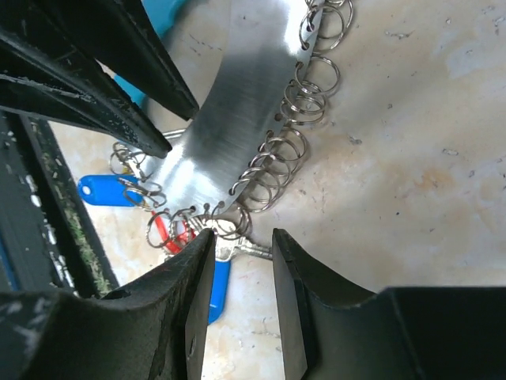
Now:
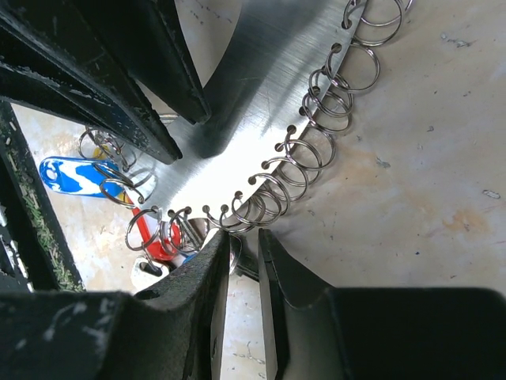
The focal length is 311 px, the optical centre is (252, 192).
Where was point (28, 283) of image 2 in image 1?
[74, 292]
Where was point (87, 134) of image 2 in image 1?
[114, 154]
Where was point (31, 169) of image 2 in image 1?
[74, 195]
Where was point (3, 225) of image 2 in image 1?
[53, 243]
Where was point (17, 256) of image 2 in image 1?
[65, 269]
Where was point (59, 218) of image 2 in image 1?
[97, 230]
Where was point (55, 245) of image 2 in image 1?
[95, 258]
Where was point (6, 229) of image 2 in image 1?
[55, 246]
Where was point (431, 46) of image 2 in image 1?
[378, 41]
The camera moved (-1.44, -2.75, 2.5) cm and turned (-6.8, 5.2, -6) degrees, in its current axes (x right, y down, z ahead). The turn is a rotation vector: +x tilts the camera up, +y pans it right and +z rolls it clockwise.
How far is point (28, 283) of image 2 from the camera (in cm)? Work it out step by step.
Match in image 1: (74, 292)
Lens distortion: small
Corrected for the turn = (74, 292) rotated by (6.8, -5.2, 6) degrees = (32, 236)
Shift in y = 236 - 283 = -47 px
Pixels from centre = 236 - 192 = 44 px
Depth = (focal length * move down - pixels from centre * move ahead) / shift = (311 * (-2.75) - 44 * 2.5) / (-47) = (-855.25 - 110) / (-47) = -965.25 / (-47) = 20.5 cm
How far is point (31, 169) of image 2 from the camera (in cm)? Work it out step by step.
Match in image 1: (74, 195)
Lens distortion: small
Corrected for the turn = (74, 195) rotated by (6.8, -5.2, 6) degrees = (35, 136)
Shift in y = 136 - 169 = -33 px
Pixels from centre = 136 - 192 = -56 px
Depth = (focal length * move down - pixels from centre * move ahead) / shift = (311 * (-2.75) - (-56) * 2.5) / (-33) = (-855.25 - (-140)) / (-33) = -715.25 / (-33) = 21.7 cm
